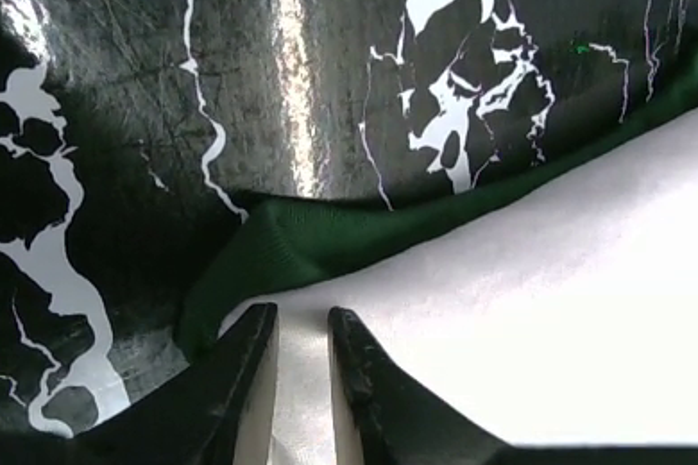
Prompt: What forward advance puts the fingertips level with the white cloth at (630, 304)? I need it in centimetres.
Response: 2.4

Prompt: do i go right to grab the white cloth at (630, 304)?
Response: Yes

